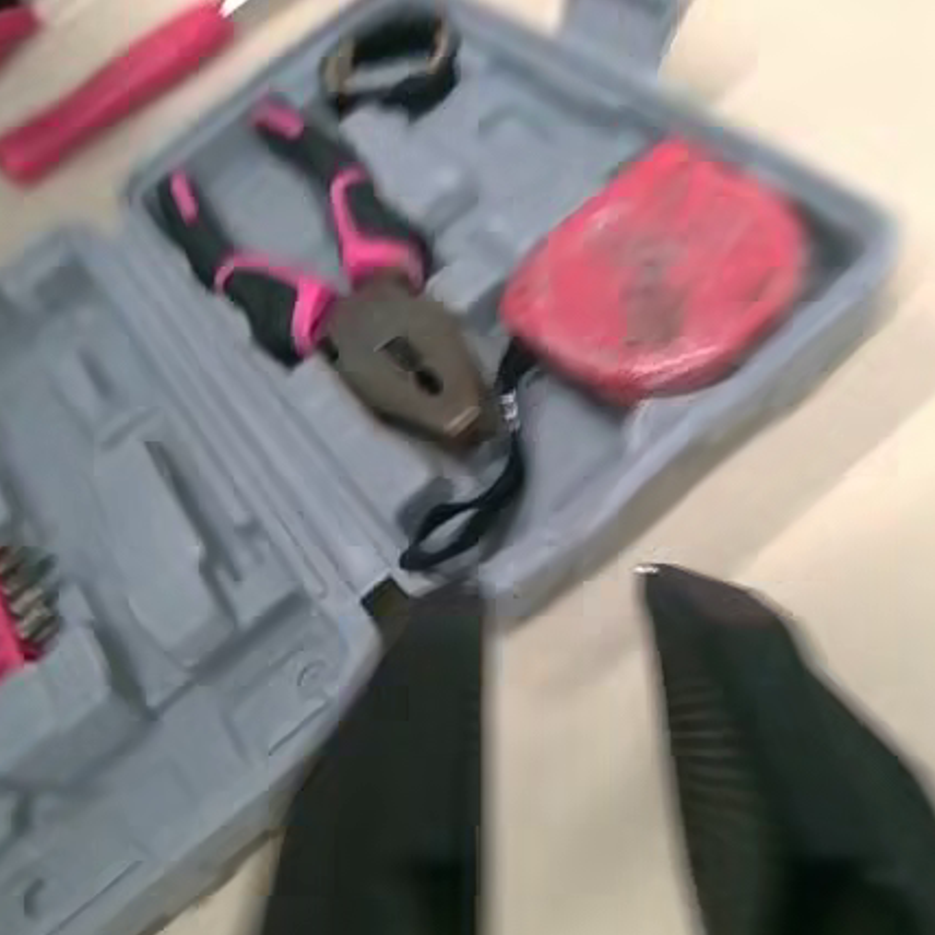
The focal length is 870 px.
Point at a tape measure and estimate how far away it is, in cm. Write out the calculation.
Position in the image: (645, 298)
Opposite edges: (568, 376), (761, 183)
Size in the image = sqrt((761 - 568)**2 + (376 - 183)**2) = 273 px
True size ~ 6.3 cm
Distance from the camera = focal length * true size / size in the image = 870 * 6.3 / 273 = 20.1 cm
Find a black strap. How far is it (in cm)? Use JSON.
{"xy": [486, 510], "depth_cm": 18.6}
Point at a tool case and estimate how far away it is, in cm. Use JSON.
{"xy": [219, 505], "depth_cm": 21.3}
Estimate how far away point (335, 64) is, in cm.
27.2
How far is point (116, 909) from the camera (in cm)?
16.3
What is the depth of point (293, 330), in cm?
22.0
